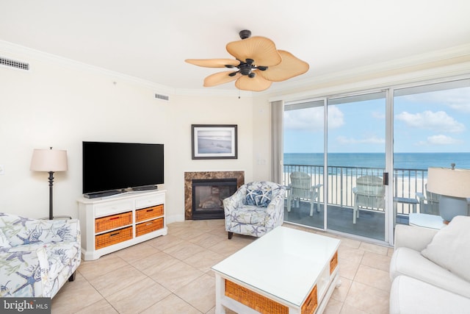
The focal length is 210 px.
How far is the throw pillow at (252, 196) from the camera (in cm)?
378.5
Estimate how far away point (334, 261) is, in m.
2.112
